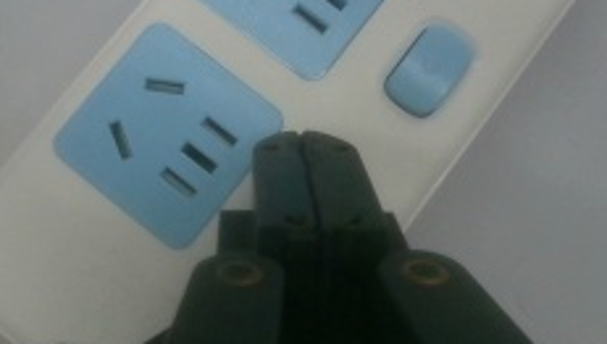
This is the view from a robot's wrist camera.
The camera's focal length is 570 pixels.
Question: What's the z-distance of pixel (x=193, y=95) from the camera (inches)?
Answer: 4.4 inches

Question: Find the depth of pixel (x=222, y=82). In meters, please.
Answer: 0.112 meters

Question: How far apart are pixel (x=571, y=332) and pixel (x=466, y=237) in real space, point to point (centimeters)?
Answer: 3.4 centimeters

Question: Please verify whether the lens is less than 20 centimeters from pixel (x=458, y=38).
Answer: Yes

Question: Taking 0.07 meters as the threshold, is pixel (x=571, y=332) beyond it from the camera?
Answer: Yes

